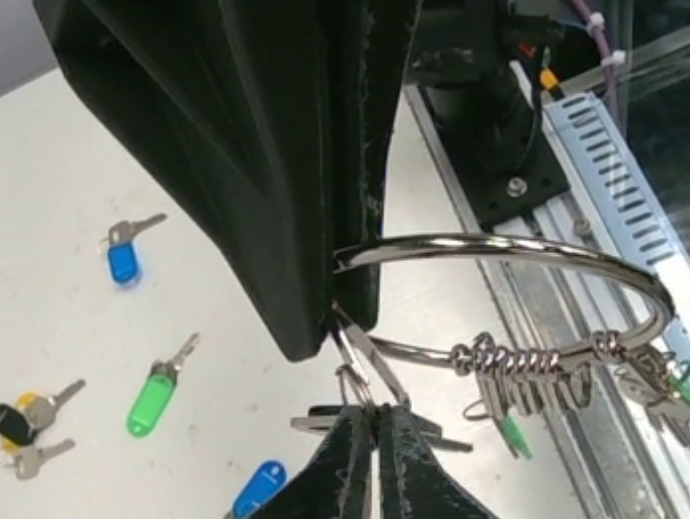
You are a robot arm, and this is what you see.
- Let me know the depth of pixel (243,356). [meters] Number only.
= 0.577
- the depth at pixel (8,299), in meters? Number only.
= 0.673
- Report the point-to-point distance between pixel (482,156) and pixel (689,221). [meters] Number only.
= 0.152
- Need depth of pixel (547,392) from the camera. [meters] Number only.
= 0.209
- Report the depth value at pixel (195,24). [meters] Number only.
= 0.139
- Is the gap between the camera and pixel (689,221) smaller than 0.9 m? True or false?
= True.
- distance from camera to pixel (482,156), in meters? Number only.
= 0.576
